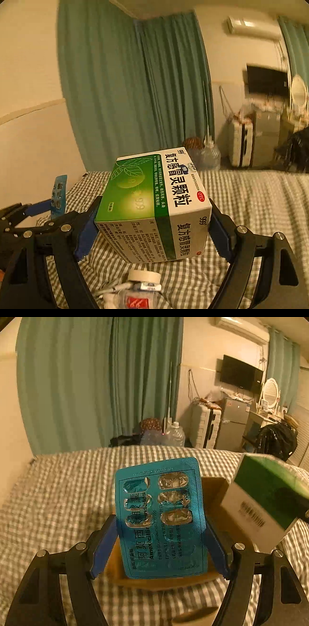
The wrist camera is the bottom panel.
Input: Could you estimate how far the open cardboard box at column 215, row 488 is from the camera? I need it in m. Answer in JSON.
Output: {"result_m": 0.297}
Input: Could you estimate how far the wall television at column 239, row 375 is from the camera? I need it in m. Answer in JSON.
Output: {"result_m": 1.514}
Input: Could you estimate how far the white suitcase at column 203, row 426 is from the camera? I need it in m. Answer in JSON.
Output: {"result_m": 1.649}
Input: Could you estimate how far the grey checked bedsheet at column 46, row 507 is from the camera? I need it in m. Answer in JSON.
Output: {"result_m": 0.313}
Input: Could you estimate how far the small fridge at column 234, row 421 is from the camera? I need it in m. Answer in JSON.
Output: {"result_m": 1.621}
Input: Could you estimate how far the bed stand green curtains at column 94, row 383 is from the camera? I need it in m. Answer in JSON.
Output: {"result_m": 1.153}
